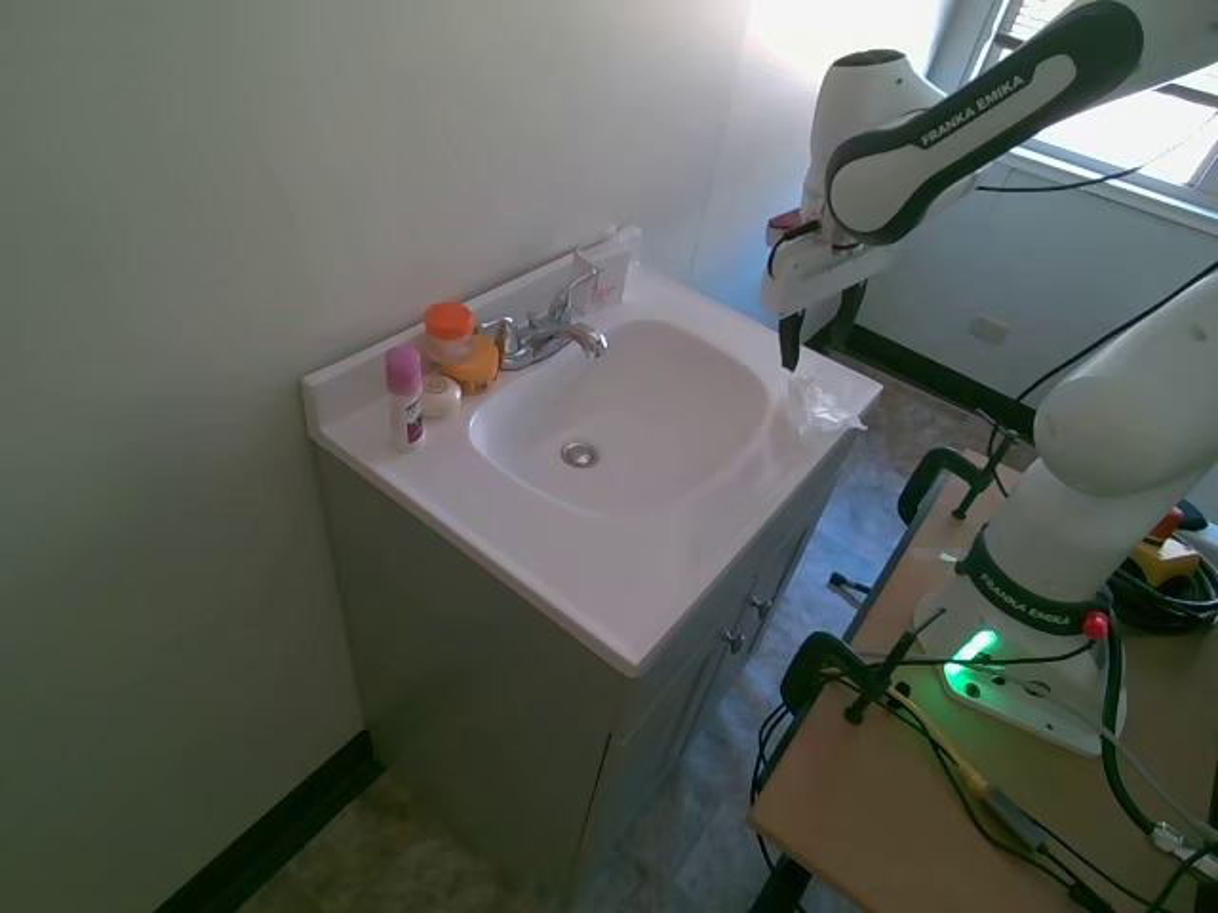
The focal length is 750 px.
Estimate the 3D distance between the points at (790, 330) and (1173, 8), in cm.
44.6
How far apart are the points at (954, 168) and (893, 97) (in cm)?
14.4
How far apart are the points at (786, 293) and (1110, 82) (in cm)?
34.5
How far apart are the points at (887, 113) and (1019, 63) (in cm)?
17.4
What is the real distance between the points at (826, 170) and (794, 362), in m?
0.234
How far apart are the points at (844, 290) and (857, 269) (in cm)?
4.8
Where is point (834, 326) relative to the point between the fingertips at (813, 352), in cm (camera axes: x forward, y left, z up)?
0.6, -2.9, 3.5
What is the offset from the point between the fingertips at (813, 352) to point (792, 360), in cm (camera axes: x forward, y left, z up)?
-3.5, 3.5, -1.4
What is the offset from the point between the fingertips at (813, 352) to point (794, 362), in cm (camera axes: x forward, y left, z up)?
-3.7, 3.3, -1.7
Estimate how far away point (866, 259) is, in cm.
88.1
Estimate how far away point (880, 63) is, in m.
0.700
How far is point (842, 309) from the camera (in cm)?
94.2
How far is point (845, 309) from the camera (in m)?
0.937
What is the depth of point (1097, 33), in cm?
52.0
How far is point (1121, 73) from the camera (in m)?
0.526
